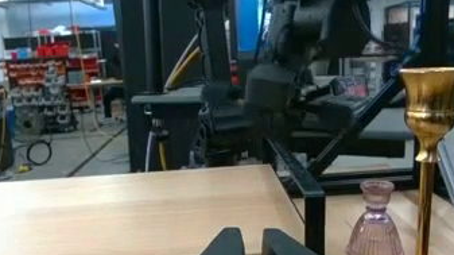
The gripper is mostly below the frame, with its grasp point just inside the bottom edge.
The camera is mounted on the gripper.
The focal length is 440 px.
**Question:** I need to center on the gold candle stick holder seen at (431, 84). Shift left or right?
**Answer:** Confirmed: right.

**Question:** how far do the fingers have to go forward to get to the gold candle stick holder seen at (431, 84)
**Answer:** Looks like 0.141 meters.

